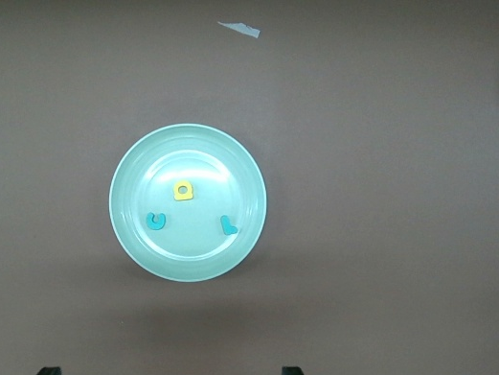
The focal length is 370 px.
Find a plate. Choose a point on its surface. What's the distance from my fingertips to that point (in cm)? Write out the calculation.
Where the fingertips would meet: at (173, 374), depth: about 16.4 cm
Plate: at (188, 199), depth: about 48.4 cm
Ahead = object depth - fingertip depth = 48.4 - 16.4 = 32.0 cm
Right of the fingertips: about 0.0 cm
Down from the fingertips: about -10.8 cm
Total distance = sqrt(ahead^2 + right^2 + down^2) = sqrt(32.0^2 + 0.0^2 + (-10.8)^2) = 33.8 cm
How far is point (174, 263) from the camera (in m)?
0.485
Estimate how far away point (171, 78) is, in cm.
47.6
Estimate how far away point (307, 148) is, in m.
0.481
